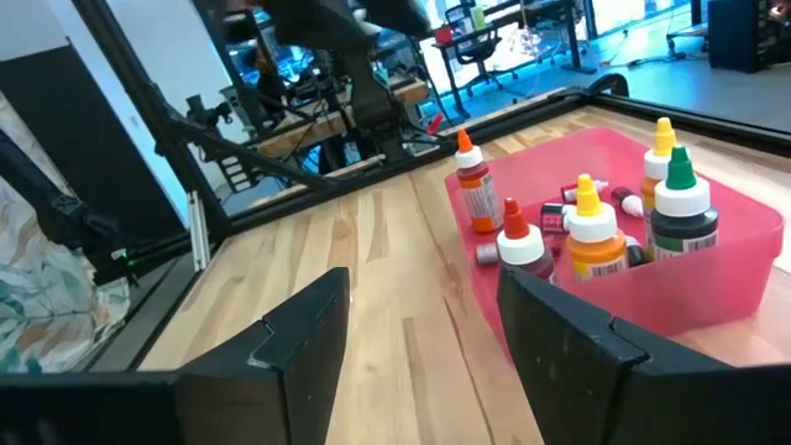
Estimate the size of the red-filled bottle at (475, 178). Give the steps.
Physical size ≈ 11.8 cm
Opposite edges: (461, 129), (490, 231)
Apparent size = sqrt((490 - 461)^2 + (231 - 129)^2) = 106 px
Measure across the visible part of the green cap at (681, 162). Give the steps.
Physical size ≈ 2.5 cm
Opposite edges: (681, 146), (681, 189)
Apparent size = 189 - 146 = 43 px
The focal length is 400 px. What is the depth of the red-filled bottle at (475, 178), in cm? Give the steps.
Depth = focal length * physical size / apparent size = 400 * 11.8 / 106 = 44.5 cm
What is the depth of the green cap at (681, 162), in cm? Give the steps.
Depth = focal length * physical size / apparent size = 400 * 2.5 / 43 = 23.3 cm
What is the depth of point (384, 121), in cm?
71.0
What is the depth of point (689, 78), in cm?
281.5
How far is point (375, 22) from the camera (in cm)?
32.5
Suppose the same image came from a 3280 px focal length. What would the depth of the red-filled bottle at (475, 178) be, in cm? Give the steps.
Depth = focal length * physical size / apparent size = 3280 * 11.8 / 106 = 365.1 cm
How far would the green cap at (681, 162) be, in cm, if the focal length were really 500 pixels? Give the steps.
Depth = focal length * physical size / apparent size = 500 * 2.5 / 43 = 29.1 cm
